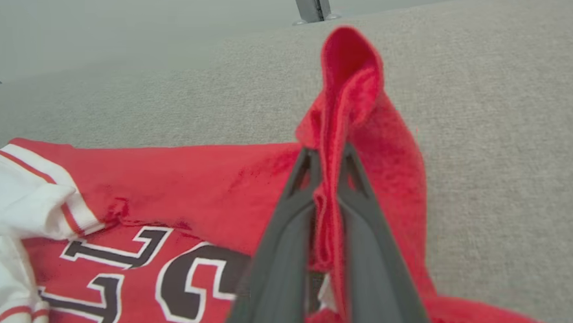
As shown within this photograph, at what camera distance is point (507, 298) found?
0.382ft

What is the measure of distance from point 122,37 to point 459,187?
81.7 cm

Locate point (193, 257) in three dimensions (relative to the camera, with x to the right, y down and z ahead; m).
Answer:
(-0.045, 0.046, 0.165)

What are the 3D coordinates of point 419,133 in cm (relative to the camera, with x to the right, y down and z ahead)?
(7.9, -1.7, 17.8)

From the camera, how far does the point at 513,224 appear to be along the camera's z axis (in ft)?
0.43

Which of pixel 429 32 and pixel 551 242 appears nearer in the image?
pixel 551 242

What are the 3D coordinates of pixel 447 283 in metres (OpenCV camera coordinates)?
(0.066, 0.051, 0.127)

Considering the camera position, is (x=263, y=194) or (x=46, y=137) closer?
(x=263, y=194)

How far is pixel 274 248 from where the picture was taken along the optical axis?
71mm

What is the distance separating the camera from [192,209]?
0.585ft

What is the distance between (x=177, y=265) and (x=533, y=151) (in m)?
0.19

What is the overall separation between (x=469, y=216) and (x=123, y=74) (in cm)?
37.4

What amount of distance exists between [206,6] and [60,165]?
20.31 inches

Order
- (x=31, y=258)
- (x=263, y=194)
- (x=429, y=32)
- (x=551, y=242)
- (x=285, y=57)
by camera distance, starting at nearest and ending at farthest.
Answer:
(x=551, y=242) → (x=263, y=194) → (x=31, y=258) → (x=429, y=32) → (x=285, y=57)

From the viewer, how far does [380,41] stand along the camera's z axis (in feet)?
0.86

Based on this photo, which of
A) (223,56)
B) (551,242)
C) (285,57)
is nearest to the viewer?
(551,242)

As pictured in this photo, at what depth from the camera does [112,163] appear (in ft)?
0.72

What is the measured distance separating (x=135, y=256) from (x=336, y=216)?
140mm

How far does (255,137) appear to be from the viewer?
0.22m

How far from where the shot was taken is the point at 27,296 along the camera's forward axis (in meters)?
0.17

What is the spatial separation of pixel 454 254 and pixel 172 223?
0.14 metres

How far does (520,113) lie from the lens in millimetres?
165

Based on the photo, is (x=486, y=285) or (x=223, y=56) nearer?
(x=486, y=285)
